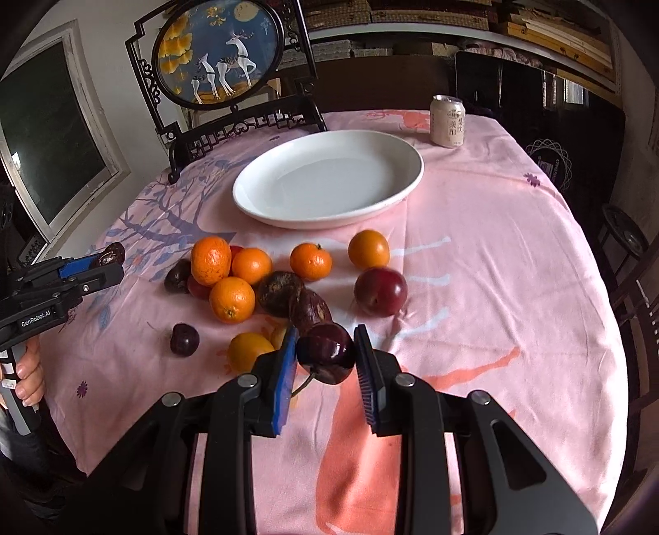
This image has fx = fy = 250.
Pulled directly away from the camera, would the red plum lead the way ahead of the dark red cherry at (x=328, y=353)?
Yes.
To make the red plum as far from the camera as the dark red cherry at (x=328, y=353), which way would the red plum need to move, toward the camera or away from the camera?
Toward the camera.
